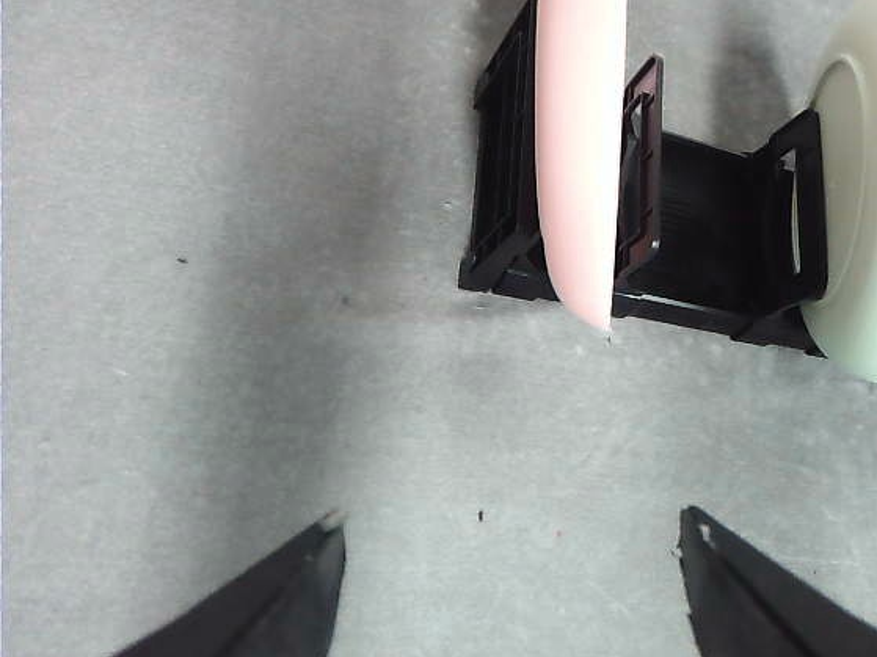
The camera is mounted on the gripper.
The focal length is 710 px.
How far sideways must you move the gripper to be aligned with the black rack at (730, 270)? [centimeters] right by 12.9 centimeters
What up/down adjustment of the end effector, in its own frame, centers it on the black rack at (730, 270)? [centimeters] down by 2.8 centimeters
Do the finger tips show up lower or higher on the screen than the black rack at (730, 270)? lower
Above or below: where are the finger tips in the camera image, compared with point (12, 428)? below
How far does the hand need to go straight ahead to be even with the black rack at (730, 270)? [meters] 0.316 meters
